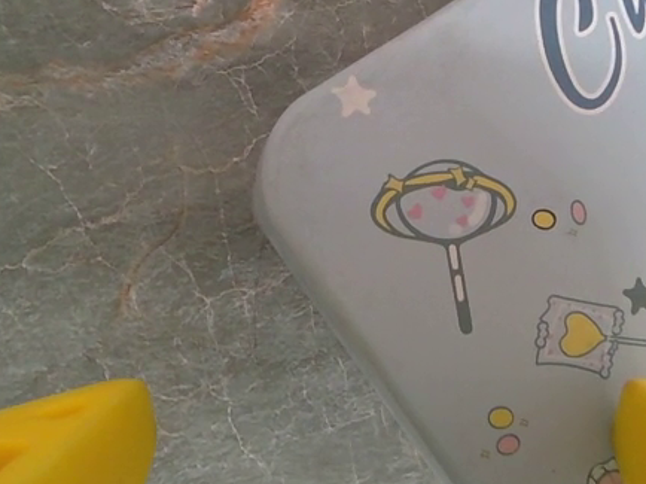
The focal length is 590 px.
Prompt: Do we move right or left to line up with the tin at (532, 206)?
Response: right

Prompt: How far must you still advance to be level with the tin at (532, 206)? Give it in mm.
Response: roughly 11 millimeters

